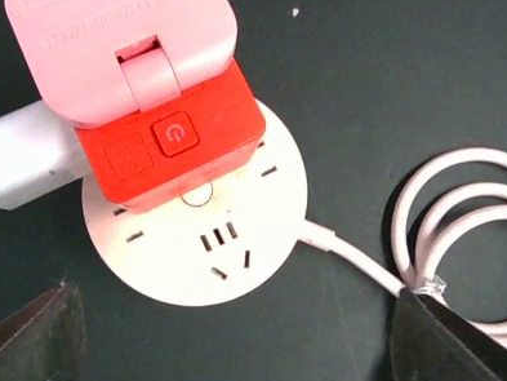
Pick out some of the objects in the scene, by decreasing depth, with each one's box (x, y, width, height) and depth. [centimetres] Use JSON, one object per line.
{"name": "round white power strip", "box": [83, 103, 224, 203], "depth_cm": 22.3}
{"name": "red plug adapter", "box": [76, 61, 190, 151], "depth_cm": 16.5}

